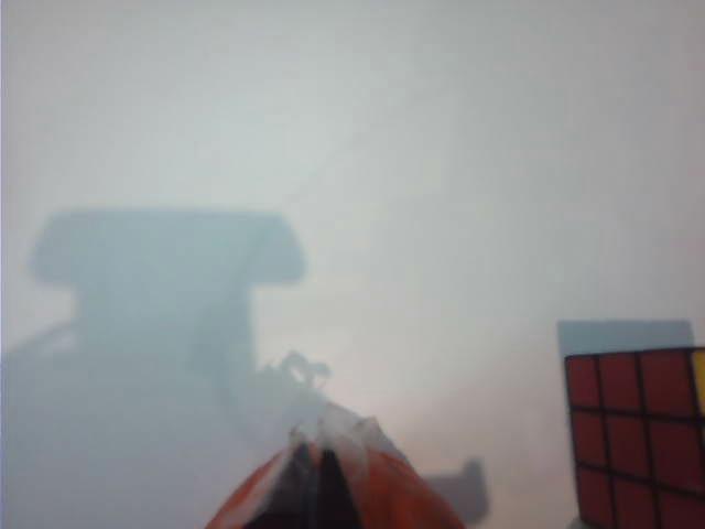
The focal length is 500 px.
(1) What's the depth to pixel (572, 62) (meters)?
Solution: Roughly 0.213 m
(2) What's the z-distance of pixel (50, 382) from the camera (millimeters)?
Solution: Roughly 151 mm
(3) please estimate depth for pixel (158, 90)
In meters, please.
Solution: Roughly 0.176 m
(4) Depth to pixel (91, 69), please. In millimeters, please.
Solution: Roughly 173 mm
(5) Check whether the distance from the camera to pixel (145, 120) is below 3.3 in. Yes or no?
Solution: No
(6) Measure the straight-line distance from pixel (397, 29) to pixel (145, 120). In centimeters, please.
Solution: Roughly 10.2 cm
